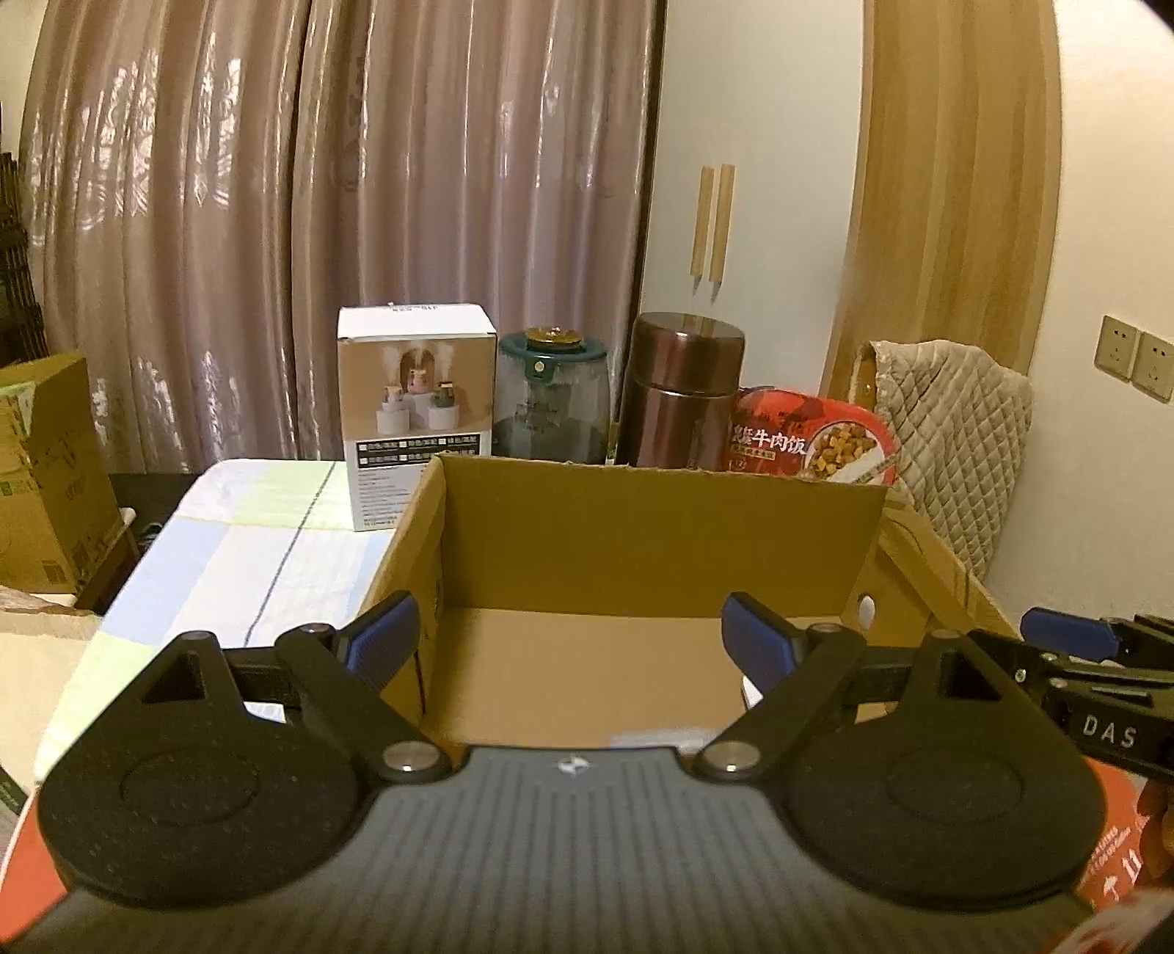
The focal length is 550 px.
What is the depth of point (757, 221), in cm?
77.7
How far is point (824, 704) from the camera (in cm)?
7.1
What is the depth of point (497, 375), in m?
0.476
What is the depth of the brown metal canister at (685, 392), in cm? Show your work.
True size ≈ 10.8 cm
Opposite edges: (624, 384), (736, 400)
Apparent size = √((736 - 624)² + (400 - 384)²) = 113 px
Distance = focal length × true size / apparent size = 550 × 10.8 / 113 = 52.6 cm
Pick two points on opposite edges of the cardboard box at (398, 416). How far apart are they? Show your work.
True size ≈ 12.9 cm
Opposite edges: (341, 418), (492, 414)
Apparent size = √((492 - 341)² + (418 - 414)²) = 151 px
